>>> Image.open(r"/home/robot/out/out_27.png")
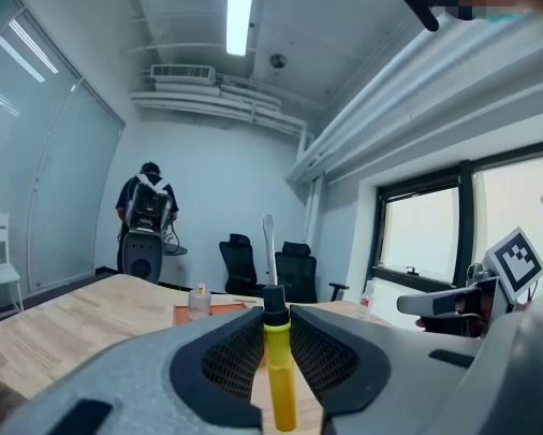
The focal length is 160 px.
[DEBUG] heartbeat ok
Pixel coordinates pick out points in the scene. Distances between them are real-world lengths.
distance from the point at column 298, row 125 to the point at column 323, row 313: 2.50m
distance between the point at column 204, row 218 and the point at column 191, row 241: 0.36m
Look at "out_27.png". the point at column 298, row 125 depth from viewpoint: 2.14m
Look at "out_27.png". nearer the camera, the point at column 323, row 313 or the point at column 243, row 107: the point at column 323, row 313
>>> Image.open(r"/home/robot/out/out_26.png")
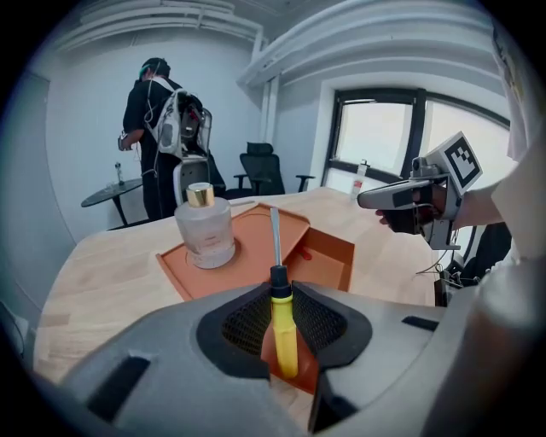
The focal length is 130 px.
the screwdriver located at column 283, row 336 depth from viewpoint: 0.09m
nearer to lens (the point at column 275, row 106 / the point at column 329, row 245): the point at column 329, row 245
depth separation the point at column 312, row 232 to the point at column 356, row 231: 0.11m
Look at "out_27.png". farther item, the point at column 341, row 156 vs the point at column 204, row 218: the point at column 204, row 218
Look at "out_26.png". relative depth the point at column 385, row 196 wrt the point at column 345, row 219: -0.32m
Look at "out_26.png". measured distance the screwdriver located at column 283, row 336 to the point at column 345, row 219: 0.46m
